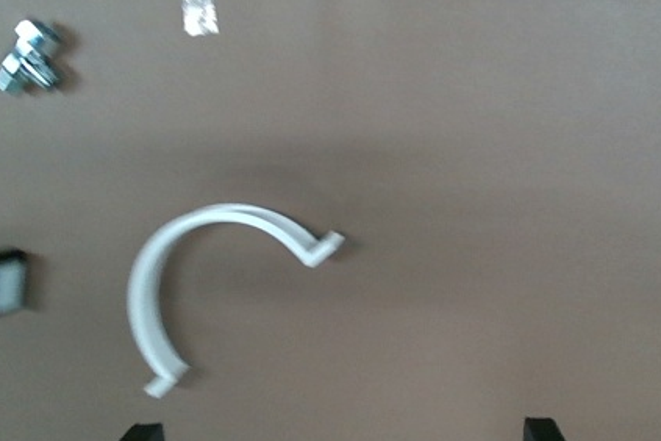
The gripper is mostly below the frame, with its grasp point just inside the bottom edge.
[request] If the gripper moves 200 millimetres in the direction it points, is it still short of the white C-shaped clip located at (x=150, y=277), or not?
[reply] yes
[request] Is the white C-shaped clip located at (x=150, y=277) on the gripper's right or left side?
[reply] left
